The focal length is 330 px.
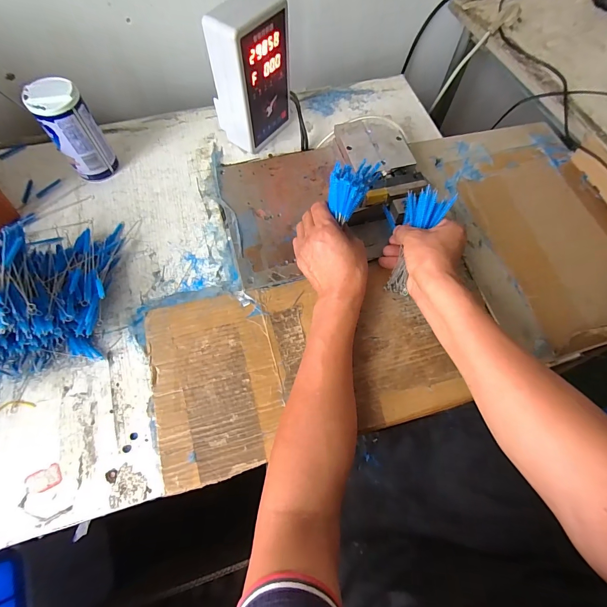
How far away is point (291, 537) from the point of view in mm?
283

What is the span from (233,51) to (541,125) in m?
0.579

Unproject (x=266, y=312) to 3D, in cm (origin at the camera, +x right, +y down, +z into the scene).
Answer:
(-4.8, 1.3, 45.0)

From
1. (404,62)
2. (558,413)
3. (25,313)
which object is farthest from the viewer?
(404,62)

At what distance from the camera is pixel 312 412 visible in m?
0.344

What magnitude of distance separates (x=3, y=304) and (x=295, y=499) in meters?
0.345

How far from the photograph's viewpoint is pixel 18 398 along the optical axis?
40.3cm

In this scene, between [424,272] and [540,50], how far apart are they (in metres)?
0.646

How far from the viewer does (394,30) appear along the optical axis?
0.747m

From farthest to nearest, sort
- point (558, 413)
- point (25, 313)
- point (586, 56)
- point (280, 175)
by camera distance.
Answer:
point (586, 56)
point (280, 175)
point (25, 313)
point (558, 413)

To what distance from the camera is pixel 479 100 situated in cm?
106.8

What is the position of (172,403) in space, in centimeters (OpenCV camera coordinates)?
(-15.6, 12.1, 39.9)

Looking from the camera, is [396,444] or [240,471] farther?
[396,444]

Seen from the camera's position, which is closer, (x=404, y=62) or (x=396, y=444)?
(x=396, y=444)

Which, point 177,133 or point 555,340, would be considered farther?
point 177,133

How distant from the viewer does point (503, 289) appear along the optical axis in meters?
0.465

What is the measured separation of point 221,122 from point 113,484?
1.759ft

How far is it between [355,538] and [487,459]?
0.637 feet

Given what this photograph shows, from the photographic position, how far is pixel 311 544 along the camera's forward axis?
0.282m

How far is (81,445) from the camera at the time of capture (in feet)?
1.257

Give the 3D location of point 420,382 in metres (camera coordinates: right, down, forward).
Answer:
(0.149, 0.100, 0.414)

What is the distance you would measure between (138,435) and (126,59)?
2.023ft

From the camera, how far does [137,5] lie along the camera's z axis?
549mm
